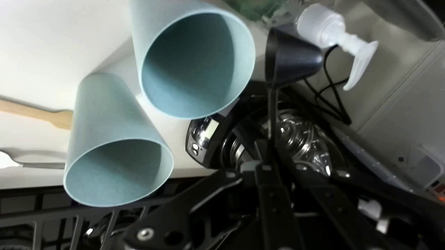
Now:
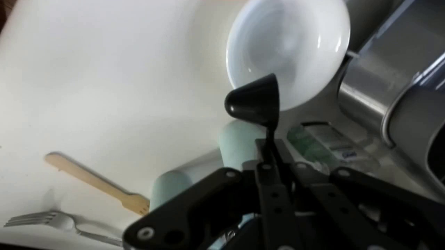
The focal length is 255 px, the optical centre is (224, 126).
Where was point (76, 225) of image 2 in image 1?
[14, 159]
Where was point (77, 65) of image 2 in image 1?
out of view
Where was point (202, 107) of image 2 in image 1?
out of view
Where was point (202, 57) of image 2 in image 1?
out of view
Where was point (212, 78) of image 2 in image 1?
out of view
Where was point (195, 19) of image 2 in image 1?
out of view
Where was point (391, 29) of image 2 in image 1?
out of view
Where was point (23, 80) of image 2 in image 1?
out of view
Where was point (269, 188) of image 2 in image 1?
on the gripper
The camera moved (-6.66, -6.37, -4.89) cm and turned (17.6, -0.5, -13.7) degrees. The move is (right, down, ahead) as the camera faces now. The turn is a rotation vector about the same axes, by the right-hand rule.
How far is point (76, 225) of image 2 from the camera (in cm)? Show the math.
In image 1: (14, 159)
Lens distortion: small
Without the rotation = (14, 159) rotated by (-17.6, 0.5, 13.7) degrees = (-6, 187)
Disparity in x = -6 − 76 = -82 px
Pixels from centre = -6 − 224 = -230 px
Depth = (focal length × move right − pixels from centre × move ahead) / disparity = (255 × (-6.66) − (-230) × (-4.89)) / (-82) = (-1698.3 − 1124.7) / (-82) = -2823 / (-82) = 34.4 cm
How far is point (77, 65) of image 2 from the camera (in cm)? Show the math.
In image 1: out of view, so can't triangulate
Depth by eye ≈ 24.2 cm
